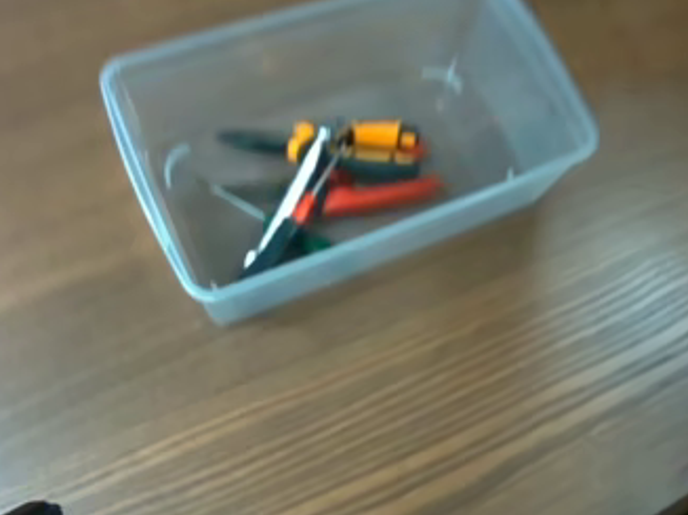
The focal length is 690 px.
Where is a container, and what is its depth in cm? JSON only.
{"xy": [423, 49], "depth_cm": 59.0}
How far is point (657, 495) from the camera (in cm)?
51.4
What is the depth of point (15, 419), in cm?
46.0
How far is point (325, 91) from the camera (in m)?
0.581
